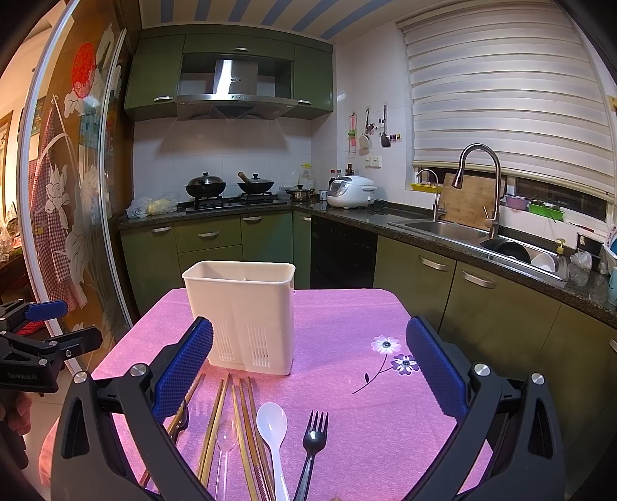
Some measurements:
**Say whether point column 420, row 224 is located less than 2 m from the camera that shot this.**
Yes

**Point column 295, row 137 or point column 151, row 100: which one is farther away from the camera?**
Point column 295, row 137

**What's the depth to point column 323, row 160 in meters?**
2.13 m

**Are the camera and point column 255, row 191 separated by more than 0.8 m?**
Yes

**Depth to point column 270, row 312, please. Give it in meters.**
0.28 m

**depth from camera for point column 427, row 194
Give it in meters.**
1.34 m

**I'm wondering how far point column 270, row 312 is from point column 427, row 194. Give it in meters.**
1.41 m

